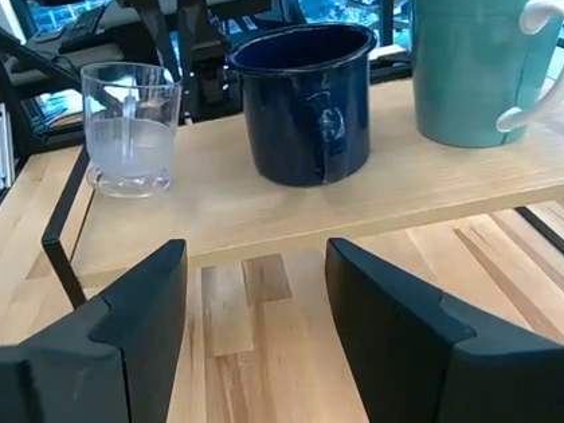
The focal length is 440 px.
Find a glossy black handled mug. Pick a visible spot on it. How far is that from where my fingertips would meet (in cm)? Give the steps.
Where the fingertips would meet: at (261, 256), depth ≈ 10.9 cm
Glossy black handled mug: at (290, 125), depth ≈ 28.1 cm
Forward = object depth - fingertip depth = 28.1 - 10.9 = 17.2 cm
Right of the fingertips ≈ 3.6 cm
Down from the fingertips ≈ -5.5 cm
Straight-line distance = √(forward² + right² + down²) = √(17.2² + 3.6² + (-5.5)²) = 18.4 cm
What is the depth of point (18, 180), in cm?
74.5
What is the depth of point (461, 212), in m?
0.270
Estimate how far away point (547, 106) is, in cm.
26.0
